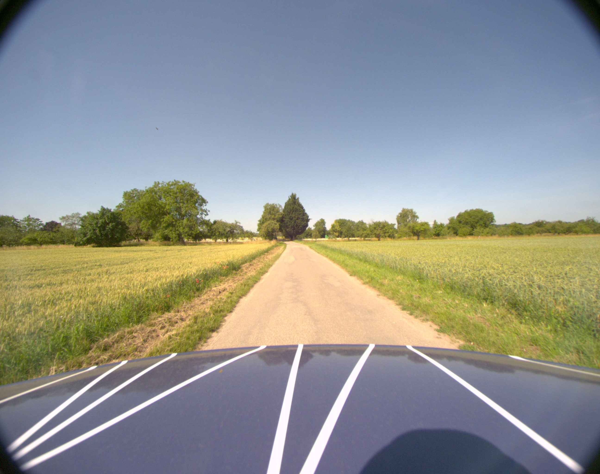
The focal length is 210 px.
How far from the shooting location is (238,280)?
8413 mm

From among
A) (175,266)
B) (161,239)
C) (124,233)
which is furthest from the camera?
(161,239)

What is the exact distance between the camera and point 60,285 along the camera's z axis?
7.19m

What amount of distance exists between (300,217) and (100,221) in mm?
54668

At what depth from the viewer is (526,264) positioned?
9142 millimetres

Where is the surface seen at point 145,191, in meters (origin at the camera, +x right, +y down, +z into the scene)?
(-40.72, -12.56, 54.99)

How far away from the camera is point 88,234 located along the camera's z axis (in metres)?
36.4

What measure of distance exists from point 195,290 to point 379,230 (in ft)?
155

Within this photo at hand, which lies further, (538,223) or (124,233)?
(538,223)

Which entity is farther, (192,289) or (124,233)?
(124,233)

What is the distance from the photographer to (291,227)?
79.6 m

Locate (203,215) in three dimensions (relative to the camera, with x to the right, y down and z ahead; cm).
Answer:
(-2430, -600, 5242)

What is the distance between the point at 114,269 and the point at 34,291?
4550 mm

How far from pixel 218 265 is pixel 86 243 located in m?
46.1

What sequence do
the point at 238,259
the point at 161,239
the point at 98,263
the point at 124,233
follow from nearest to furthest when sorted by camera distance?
the point at 238,259, the point at 98,263, the point at 124,233, the point at 161,239

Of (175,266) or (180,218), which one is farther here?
(180,218)

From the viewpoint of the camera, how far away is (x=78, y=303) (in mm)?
4385

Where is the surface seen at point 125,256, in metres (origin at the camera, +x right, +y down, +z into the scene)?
(-16.35, 1.61, 19.60)

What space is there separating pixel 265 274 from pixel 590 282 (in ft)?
32.1

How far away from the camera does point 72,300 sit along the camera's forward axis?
4.75 m

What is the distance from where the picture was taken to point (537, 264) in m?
9.16

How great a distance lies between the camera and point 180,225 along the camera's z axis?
4649 cm

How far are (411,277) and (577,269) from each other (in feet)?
19.3
